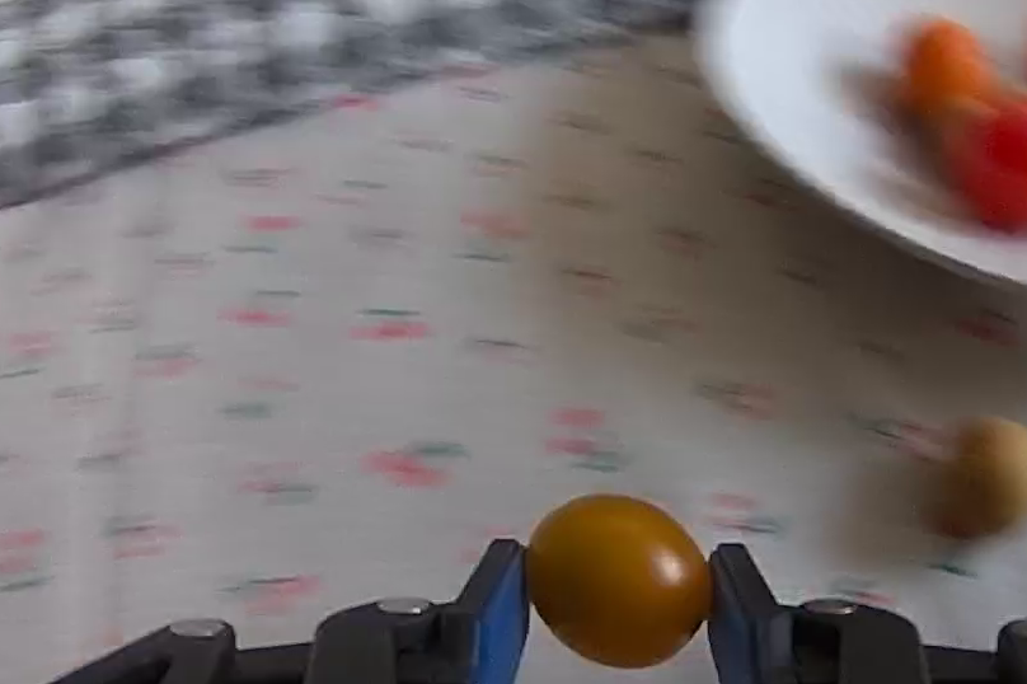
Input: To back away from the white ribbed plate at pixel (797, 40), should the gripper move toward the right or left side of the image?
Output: Left.
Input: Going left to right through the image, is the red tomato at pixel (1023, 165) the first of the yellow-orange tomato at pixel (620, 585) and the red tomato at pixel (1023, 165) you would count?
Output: No.
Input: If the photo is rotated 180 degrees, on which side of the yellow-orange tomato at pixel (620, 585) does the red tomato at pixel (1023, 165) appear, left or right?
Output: Left.
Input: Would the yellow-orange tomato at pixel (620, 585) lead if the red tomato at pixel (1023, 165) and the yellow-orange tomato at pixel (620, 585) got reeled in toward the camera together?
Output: Yes.
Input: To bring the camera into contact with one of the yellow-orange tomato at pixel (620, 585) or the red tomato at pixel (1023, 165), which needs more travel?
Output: The red tomato.
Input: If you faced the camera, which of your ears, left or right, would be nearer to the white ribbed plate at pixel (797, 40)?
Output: Left.
